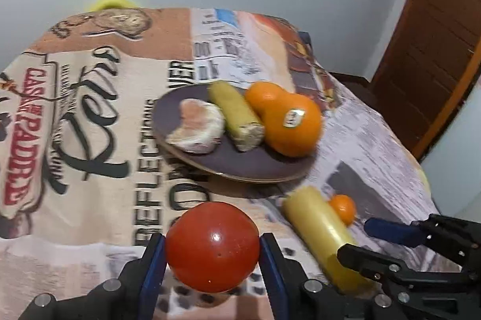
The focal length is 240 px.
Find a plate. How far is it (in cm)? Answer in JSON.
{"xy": [253, 163], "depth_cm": 24.3}
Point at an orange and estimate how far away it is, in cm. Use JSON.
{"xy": [287, 122], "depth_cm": 22.3}
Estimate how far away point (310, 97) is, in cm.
36.0
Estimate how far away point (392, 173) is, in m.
0.284
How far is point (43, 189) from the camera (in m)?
0.185
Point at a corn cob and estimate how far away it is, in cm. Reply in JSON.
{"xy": [236, 116], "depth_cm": 24.9}
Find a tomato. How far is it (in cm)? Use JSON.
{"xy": [212, 246], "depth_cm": 10.3}
